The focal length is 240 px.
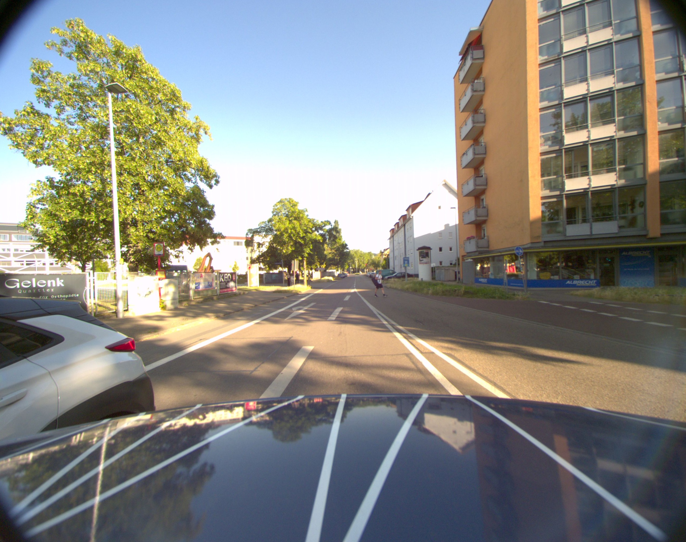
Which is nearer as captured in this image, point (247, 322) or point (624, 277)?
point (247, 322)

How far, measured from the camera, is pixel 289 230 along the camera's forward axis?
902 inches

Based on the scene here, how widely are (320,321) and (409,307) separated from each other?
4916mm

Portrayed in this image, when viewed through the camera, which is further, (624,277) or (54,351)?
(624,277)

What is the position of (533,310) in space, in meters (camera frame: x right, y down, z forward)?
(7.66, 1.49, 9.75)

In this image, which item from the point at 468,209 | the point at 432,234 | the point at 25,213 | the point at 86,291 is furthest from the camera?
the point at 432,234

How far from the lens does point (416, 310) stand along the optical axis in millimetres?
10601

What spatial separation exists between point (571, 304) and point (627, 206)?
9672 mm

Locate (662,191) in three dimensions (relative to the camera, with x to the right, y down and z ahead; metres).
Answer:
(18.43, -4.74, 13.98)

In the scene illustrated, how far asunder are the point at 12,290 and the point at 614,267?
27.1m

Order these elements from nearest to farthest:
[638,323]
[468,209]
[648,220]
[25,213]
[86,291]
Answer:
[638,323], [86,291], [25,213], [648,220], [468,209]

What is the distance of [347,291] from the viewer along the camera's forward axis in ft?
69.6

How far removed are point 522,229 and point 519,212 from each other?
1324 millimetres

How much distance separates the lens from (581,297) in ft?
41.4

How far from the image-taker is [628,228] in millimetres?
14430

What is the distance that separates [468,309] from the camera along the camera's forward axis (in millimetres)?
10582

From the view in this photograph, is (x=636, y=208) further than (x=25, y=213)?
Yes

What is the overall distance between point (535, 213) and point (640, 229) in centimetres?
499

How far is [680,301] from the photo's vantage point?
975 cm

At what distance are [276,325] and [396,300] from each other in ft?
26.6

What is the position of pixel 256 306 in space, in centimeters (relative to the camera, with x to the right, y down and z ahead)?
(-485, 179, 1328)

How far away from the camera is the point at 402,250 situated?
59.4 m

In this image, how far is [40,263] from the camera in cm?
6477
